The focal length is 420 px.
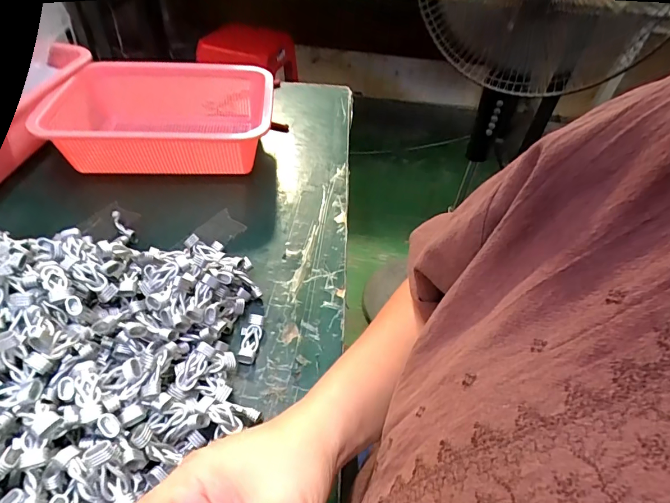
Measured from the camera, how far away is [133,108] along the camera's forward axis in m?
0.56

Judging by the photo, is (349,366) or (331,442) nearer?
(331,442)

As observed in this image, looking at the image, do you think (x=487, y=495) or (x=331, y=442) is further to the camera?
(x=331, y=442)

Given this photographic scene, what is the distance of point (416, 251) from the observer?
337 millimetres

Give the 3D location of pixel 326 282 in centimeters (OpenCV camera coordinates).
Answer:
(-0.8, 3.2, 42.1)

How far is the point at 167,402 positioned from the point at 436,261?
211 mm

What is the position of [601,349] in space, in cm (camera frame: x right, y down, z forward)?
(9.9, 3.6, 15.4)

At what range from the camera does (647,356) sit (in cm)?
14.4

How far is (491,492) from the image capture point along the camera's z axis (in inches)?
6.12

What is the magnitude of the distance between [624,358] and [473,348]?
0.202 feet

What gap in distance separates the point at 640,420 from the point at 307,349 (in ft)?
0.86

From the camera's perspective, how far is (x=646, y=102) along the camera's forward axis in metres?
0.18

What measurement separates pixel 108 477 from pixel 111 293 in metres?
0.14

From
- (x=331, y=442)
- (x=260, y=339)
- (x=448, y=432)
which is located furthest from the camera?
(x=260, y=339)

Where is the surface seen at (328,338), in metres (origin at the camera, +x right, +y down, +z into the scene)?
(-0.006, 0.079, 0.377)

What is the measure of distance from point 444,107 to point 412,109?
199 mm

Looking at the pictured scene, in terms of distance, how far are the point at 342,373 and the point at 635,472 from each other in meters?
0.17

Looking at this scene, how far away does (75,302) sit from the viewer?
1.008ft

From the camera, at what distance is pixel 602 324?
0.516 ft

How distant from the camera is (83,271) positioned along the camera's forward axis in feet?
1.09

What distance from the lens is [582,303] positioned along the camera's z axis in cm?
16.9

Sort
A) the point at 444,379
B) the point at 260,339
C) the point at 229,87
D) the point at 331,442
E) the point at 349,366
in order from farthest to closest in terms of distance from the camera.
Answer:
the point at 229,87 > the point at 260,339 > the point at 349,366 > the point at 331,442 > the point at 444,379

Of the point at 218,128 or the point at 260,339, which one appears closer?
the point at 260,339
